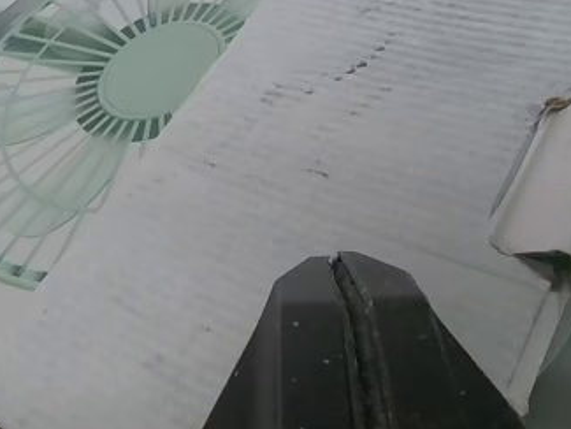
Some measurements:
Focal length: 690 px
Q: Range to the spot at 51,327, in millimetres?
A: 111 millimetres.
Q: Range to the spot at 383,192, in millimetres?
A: 109 millimetres.
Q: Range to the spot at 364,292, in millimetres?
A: 89 millimetres.
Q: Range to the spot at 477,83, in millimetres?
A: 116 millimetres.
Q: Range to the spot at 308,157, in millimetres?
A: 118 millimetres.
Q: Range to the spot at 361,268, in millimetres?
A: 97 millimetres.
